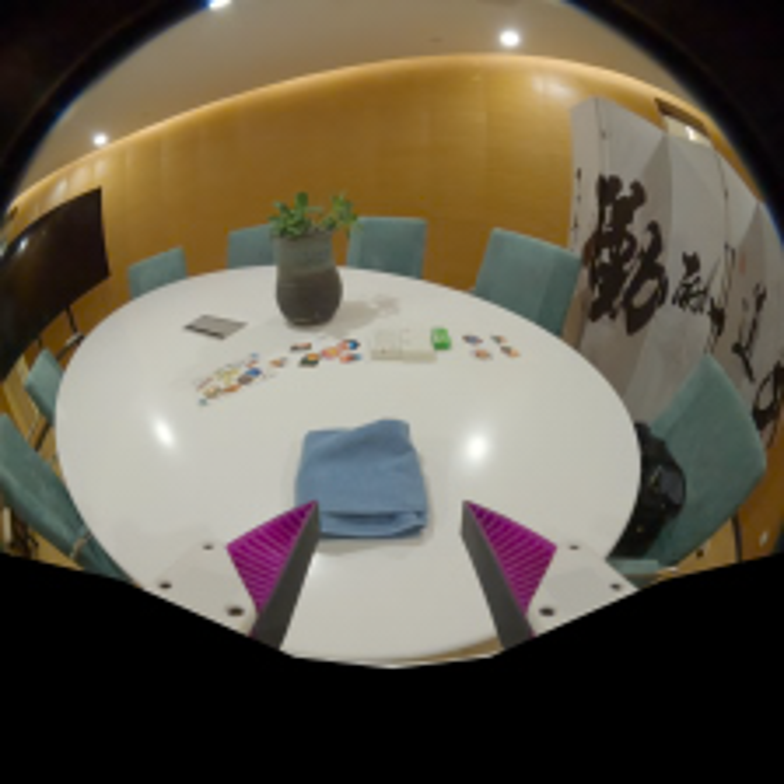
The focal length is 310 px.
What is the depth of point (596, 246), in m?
1.027
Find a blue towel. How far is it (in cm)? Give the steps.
Position in the image: (365, 484)
Endpoints: (296, 493), (417, 474)
Apparent span = √((417 − 296)² + (493 − 474)²) = 122 px
Actual span ≈ 17.5 cm
Distance from the camera = focal length × actual span / apparent span = 310 × 17.5 / 122 = 44.5 cm
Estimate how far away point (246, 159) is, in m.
2.229
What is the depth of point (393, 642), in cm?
26.5
